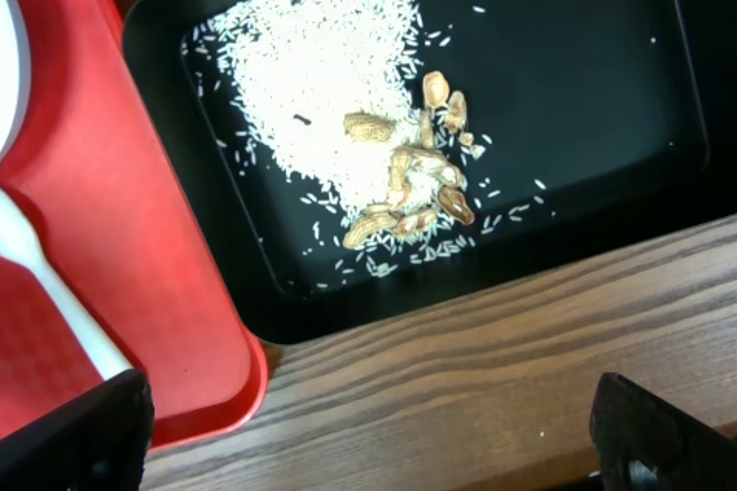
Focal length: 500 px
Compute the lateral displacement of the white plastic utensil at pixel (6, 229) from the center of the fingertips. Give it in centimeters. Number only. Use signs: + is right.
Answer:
-22.0
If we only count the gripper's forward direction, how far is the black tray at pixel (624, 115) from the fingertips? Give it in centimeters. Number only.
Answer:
18.2
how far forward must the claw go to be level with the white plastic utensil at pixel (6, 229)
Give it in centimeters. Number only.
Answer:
19.4
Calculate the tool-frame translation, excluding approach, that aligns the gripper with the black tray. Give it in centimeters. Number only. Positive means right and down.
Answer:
(12.9, -1.0)
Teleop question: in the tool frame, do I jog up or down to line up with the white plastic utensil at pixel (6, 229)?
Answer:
down
